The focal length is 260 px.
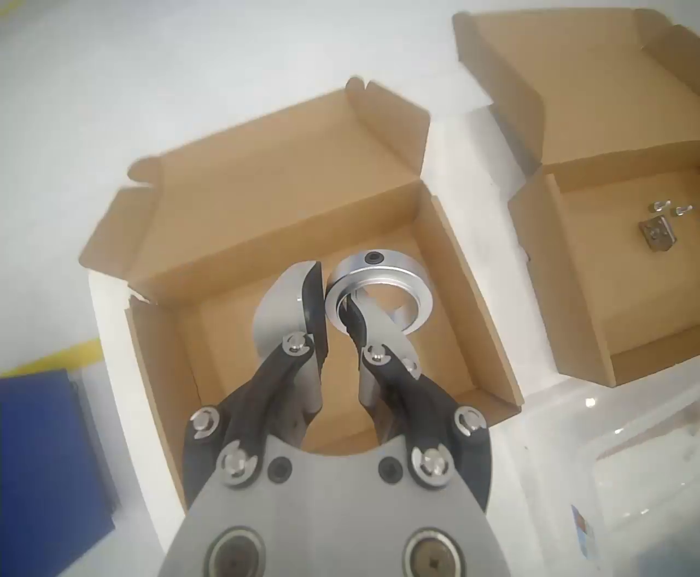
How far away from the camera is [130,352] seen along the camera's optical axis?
1.003ft

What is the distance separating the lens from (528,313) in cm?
29.3

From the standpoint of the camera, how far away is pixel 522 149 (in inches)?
12.54

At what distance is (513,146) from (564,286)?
0.19 m

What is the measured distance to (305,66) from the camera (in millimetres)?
490

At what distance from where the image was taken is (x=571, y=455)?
27.2 centimetres

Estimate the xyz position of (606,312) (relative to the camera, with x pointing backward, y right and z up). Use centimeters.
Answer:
(-28.5, 31.0, -2.8)

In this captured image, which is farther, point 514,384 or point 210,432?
point 514,384

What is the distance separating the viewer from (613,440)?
0.27m

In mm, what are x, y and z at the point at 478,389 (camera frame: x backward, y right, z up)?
(-278, 150, -109)

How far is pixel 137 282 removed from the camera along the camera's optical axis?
24.9 cm

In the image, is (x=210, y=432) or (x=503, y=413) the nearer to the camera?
(x=210, y=432)

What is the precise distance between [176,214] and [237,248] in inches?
4.85

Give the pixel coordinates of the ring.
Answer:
[382, 272]

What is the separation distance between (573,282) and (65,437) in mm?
1512

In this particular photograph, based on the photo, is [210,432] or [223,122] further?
[223,122]

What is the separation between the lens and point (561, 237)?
242 mm

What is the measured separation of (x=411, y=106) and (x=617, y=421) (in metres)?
0.42
